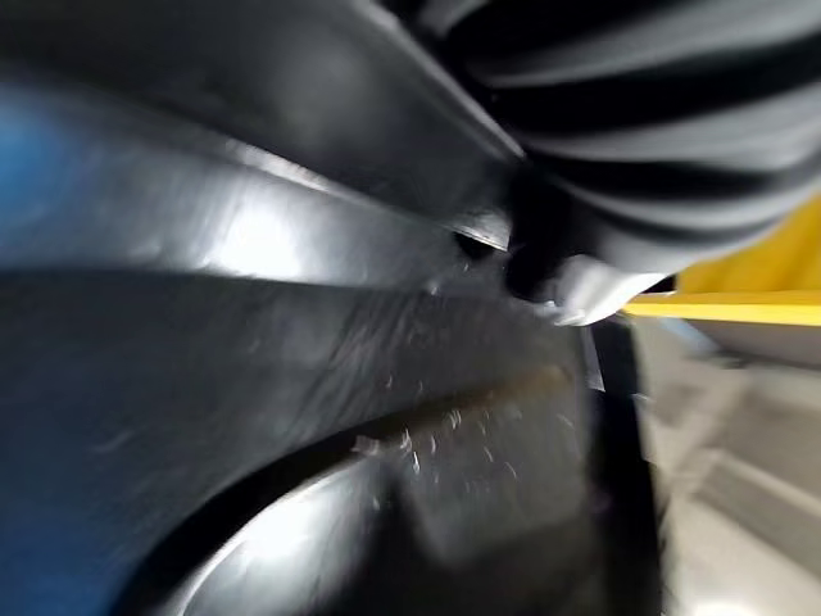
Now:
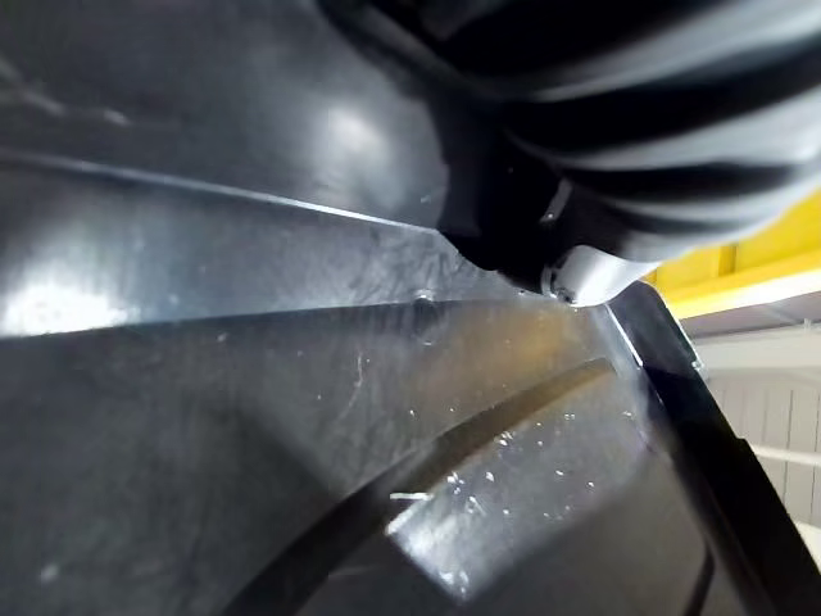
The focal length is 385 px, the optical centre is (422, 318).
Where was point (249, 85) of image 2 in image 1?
out of view
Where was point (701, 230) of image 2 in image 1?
on the gripper
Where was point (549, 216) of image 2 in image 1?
on the gripper
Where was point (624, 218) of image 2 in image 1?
on the gripper
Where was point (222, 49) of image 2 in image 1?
out of view
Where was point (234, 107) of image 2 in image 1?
out of view
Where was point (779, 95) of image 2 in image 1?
on the gripper
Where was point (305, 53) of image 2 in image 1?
out of view
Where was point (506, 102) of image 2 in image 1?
on the gripper
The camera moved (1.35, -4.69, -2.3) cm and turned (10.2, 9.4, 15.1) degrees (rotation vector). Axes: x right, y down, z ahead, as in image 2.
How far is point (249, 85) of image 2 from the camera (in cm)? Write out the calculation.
In image 1: out of view, so can't triangulate
Depth ≈ 6.2 cm
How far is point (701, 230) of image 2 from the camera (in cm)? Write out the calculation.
In image 1: it moves with the camera, so can't triangulate
Depth ≈ 5.0 cm
